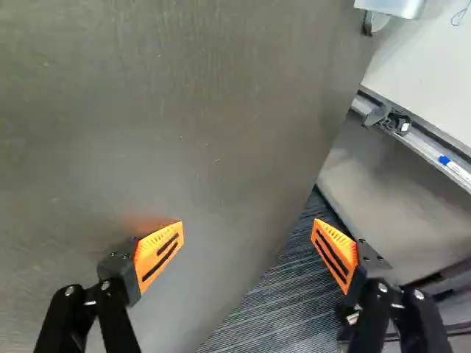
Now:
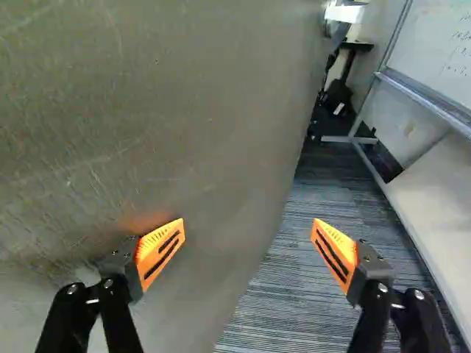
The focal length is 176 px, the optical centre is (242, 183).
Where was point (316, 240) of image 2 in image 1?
on the gripper
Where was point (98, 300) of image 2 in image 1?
on the gripper
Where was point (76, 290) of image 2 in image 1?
on the gripper
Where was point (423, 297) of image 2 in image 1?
on the gripper
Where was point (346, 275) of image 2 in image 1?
on the gripper
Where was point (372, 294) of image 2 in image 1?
on the gripper
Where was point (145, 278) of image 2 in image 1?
on the gripper
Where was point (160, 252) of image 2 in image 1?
on the gripper
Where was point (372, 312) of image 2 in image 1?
on the gripper
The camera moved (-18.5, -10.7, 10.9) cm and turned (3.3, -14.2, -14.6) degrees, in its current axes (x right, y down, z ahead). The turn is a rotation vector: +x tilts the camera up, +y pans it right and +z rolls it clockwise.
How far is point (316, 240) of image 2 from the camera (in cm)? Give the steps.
Same point in image 1: it moves with the camera, so can't triangulate
Depth ≈ 17.1 cm
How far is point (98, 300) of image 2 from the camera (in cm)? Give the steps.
Same point in image 1: it moves with the camera, so can't triangulate
Depth ≈ 9.7 cm
